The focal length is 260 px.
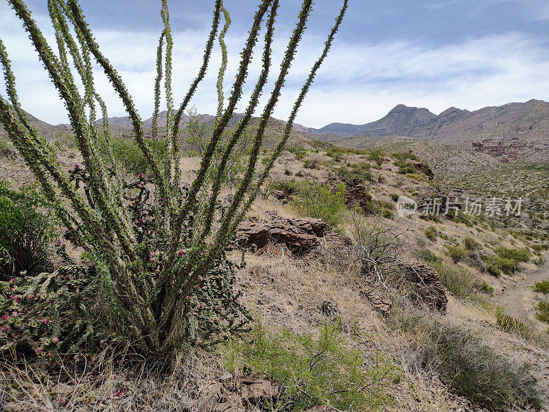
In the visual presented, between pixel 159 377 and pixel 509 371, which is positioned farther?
pixel 509 371

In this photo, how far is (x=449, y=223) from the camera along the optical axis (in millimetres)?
16578

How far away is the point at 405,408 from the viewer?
247 centimetres

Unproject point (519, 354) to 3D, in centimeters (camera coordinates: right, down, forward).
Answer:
(386, 235, 417)

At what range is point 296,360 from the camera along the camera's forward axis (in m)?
2.21

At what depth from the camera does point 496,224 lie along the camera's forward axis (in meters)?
20.6

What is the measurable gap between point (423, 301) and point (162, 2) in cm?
565

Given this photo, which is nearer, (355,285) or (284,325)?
(284,325)

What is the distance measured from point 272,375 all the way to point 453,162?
194ft

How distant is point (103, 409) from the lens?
1683 mm

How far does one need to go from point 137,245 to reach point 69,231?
0.48 meters

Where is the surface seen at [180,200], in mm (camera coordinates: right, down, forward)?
(-859, -53, 2420)

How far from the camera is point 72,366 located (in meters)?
1.91

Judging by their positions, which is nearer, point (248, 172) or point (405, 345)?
point (248, 172)

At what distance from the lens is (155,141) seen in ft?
8.20

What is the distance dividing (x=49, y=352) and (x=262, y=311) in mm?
2010

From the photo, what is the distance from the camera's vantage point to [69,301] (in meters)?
2.08

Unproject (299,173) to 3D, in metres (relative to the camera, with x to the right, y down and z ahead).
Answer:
(1.51, -1.97, 15.92)

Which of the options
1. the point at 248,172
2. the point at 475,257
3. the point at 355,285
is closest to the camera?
the point at 248,172

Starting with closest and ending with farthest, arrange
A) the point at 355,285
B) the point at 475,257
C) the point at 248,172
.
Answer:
the point at 248,172
the point at 355,285
the point at 475,257

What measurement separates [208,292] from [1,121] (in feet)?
6.32

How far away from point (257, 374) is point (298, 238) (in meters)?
3.28

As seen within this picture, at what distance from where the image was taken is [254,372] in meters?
2.25
